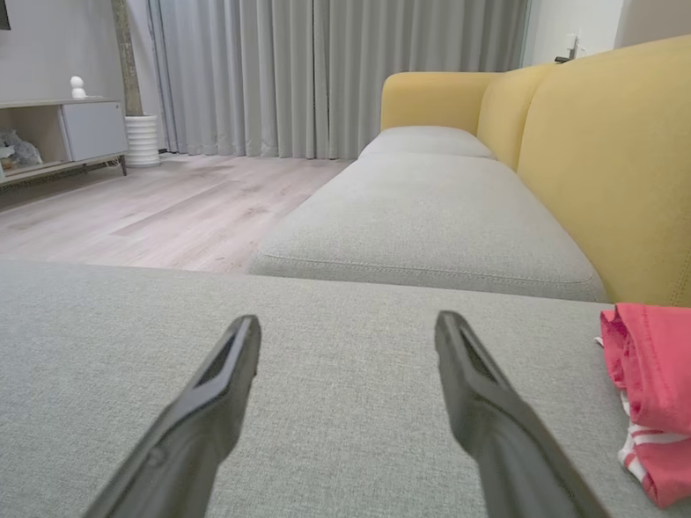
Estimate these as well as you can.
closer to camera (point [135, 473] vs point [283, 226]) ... point [135, 473]
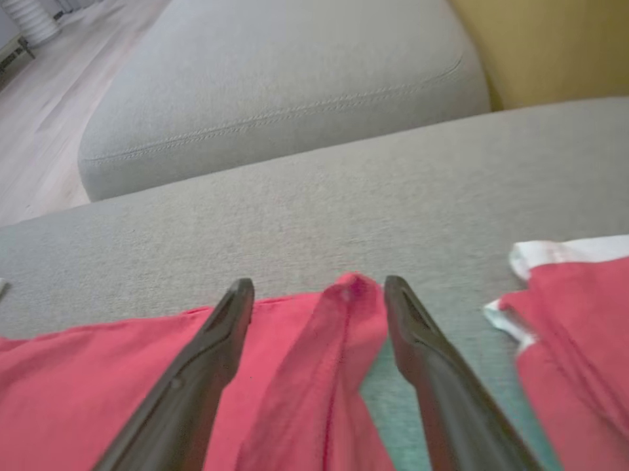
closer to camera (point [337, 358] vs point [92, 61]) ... point [337, 358]
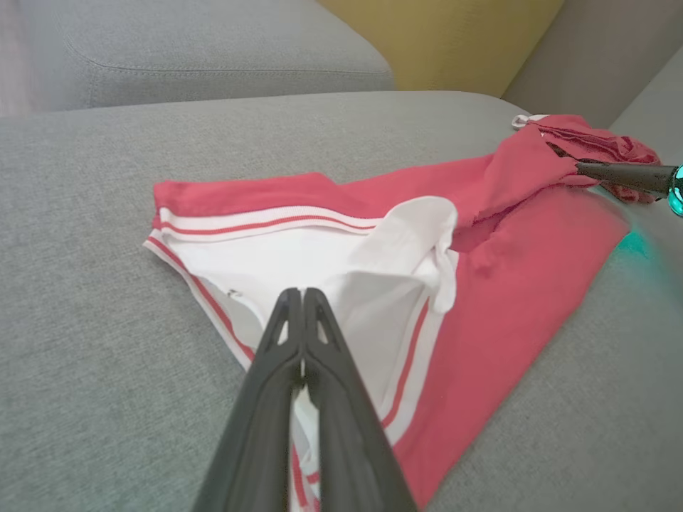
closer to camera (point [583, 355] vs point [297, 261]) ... point [297, 261]
